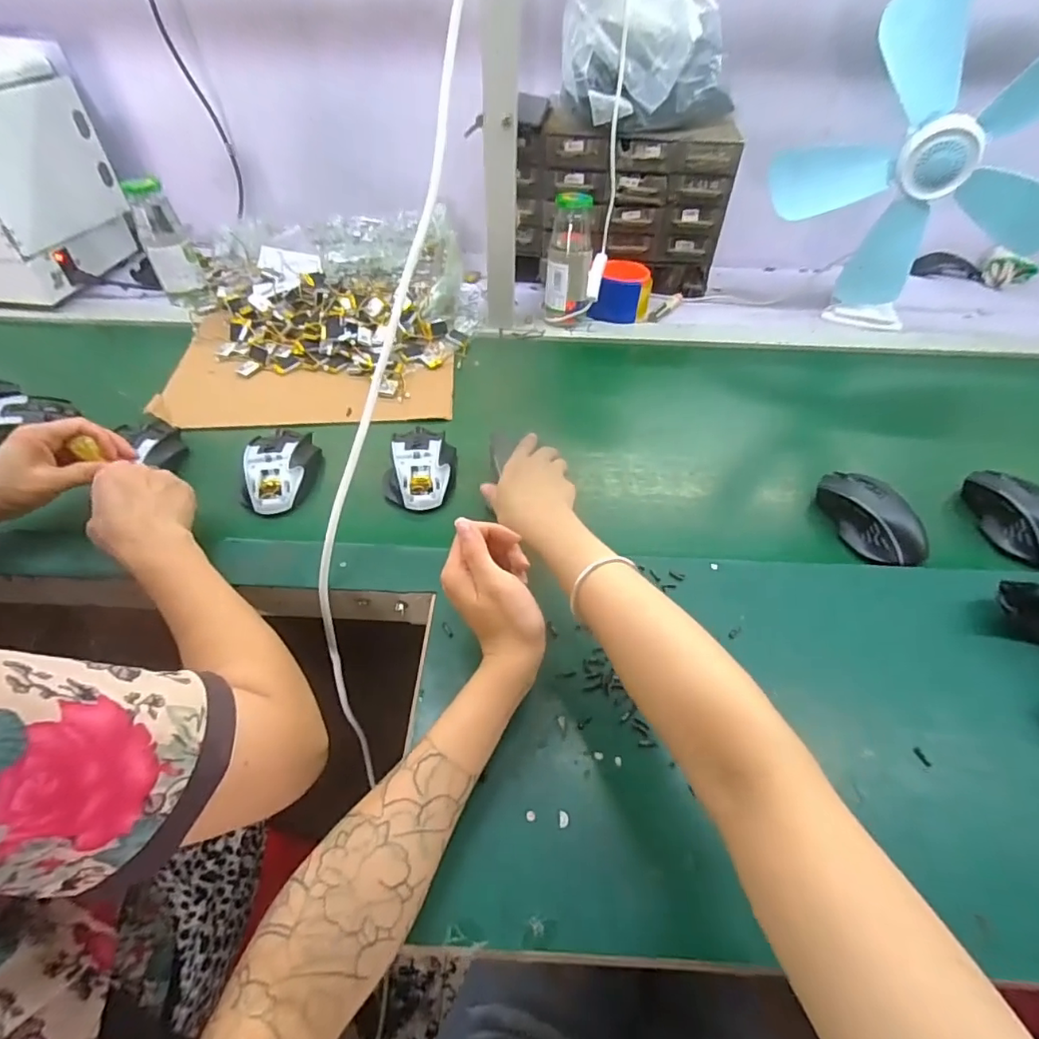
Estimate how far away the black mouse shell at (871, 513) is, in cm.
54.3
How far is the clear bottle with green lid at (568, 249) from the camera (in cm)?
75.1
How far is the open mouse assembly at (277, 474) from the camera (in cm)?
58.5
